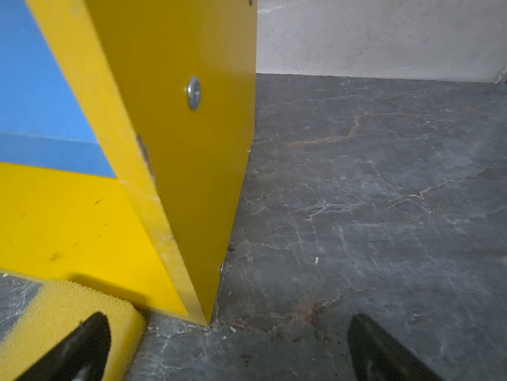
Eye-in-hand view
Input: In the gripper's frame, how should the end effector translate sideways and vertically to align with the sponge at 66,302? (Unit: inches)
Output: Move the gripper 4.0 in left and 1.8 in down.
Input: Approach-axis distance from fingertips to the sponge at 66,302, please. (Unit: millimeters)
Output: Looks like 47 mm.
